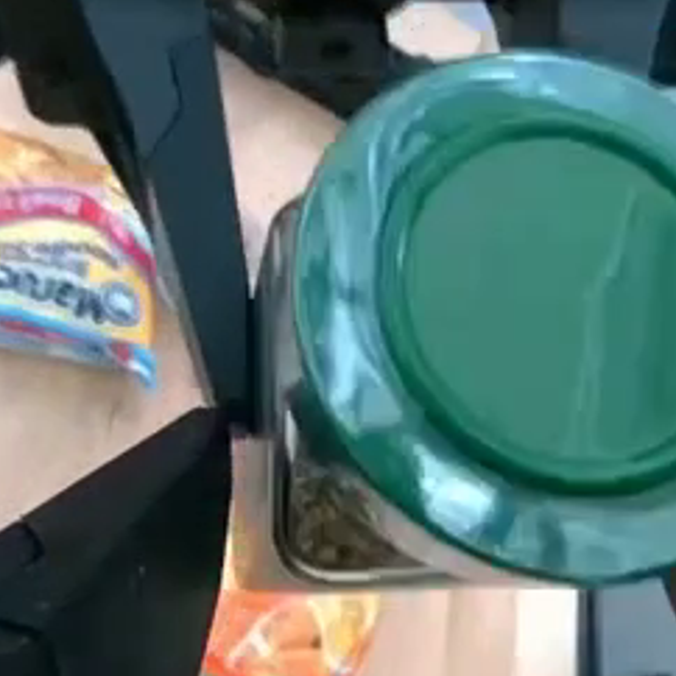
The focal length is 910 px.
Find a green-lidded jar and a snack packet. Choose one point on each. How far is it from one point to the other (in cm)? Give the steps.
Green-lidded jar: pixel (543, 336), depth: about 7.1 cm
Snack packet: pixel (4, 238), depth: about 39.0 cm
Offset across the image: about 16.3 cm
Depth offset = 39.0 - 7.1 = 31.9 cm
Straight-line distance = sqrt(offset across the image^2 + depth offset^2) = sqrt(16.3^2 + 31.9^2) = 35.8 cm
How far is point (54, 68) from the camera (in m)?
0.15
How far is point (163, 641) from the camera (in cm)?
8.0
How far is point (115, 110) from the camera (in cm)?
13.0
